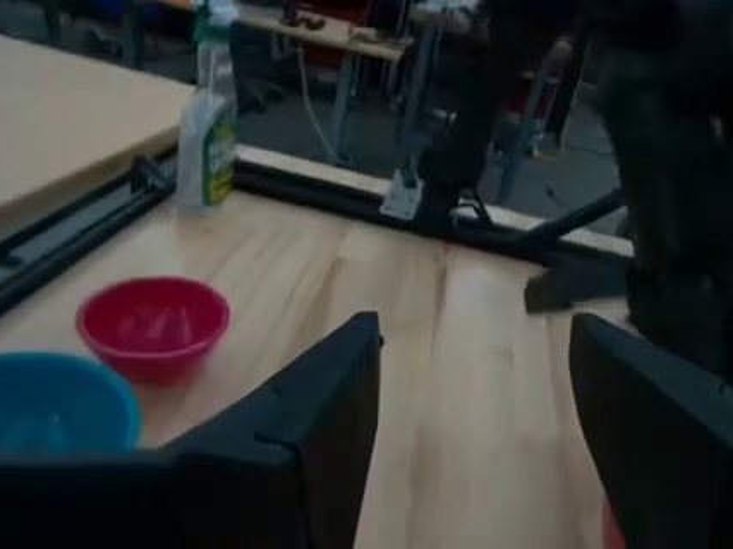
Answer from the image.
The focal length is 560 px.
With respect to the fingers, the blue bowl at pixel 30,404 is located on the left.
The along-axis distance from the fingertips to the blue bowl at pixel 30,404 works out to 0.226m.
